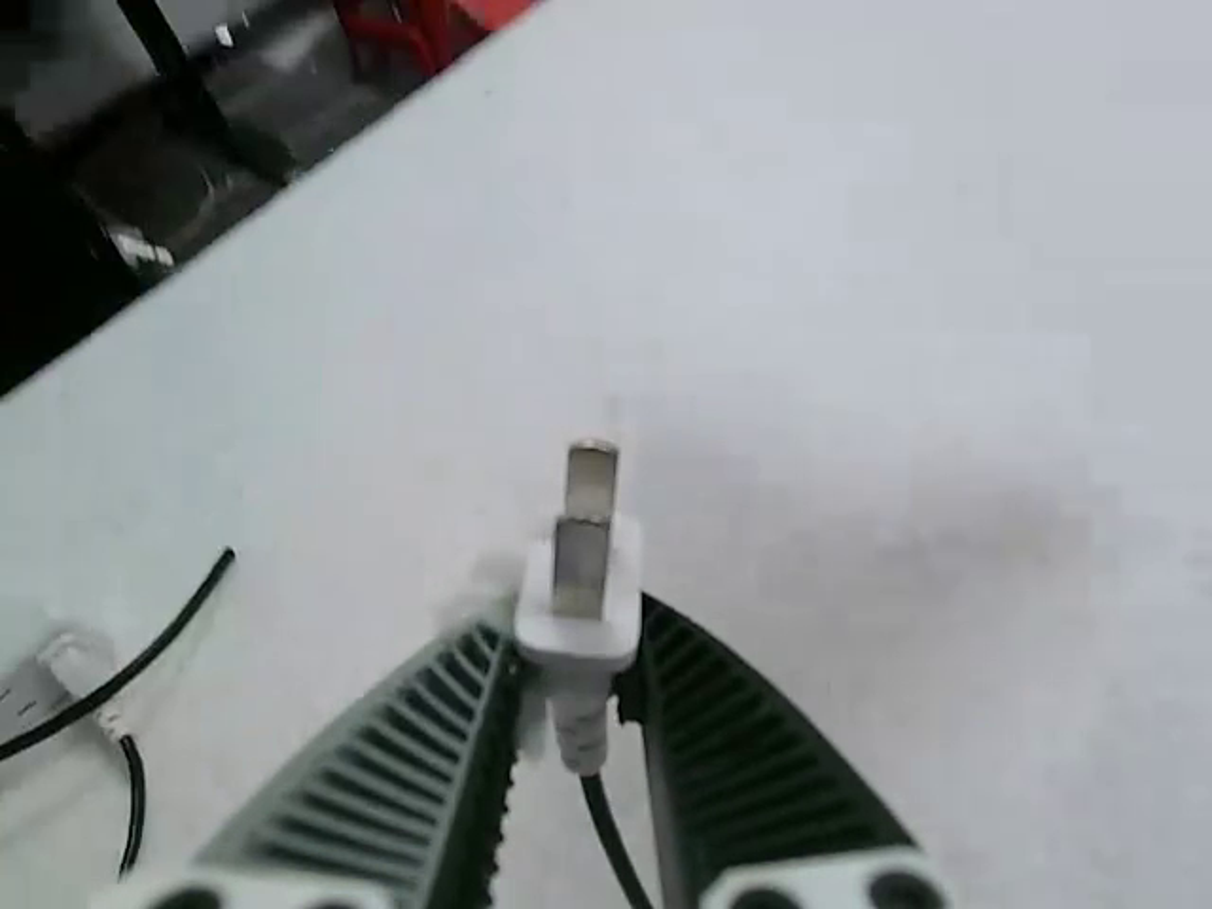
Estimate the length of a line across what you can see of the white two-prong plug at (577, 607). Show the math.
Actual span ≈ 1.7 cm
Opposite edges: (520, 605), (639, 610)
Span in pixels = √((639 - 520)² + (610 - 605)²) = 119 px
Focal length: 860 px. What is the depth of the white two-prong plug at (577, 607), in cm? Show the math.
Distance = focal length · actual span / span in pixels = 860 · 1.7 / 119 = 12.3 cm
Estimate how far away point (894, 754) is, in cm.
22.4
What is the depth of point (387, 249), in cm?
33.7
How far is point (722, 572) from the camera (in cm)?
25.4
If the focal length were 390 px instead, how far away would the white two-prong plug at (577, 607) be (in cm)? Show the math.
Distance = focal length · actual span / span in pixels = 390 · 1.7 / 119 = 5.6 cm
